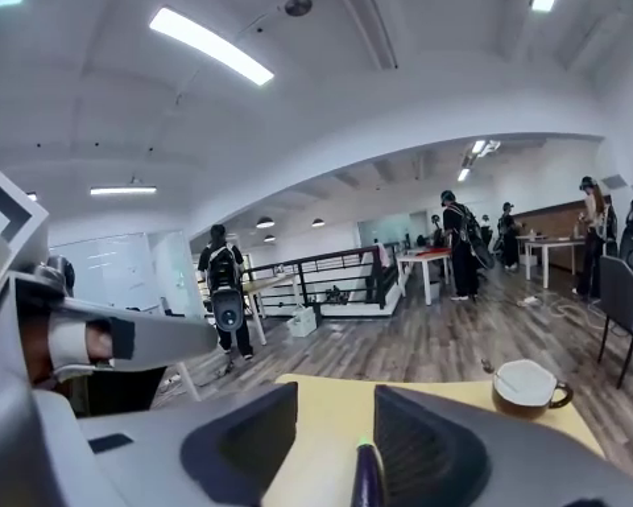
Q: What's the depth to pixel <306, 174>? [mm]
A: 3159 mm
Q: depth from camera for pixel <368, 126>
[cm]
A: 262.8 cm
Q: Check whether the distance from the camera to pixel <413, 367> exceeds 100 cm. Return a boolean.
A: true
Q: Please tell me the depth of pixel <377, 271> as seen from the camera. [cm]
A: 274.1 cm
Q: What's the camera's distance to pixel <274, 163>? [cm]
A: 346.6 cm
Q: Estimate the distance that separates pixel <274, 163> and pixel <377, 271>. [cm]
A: 256.8 cm
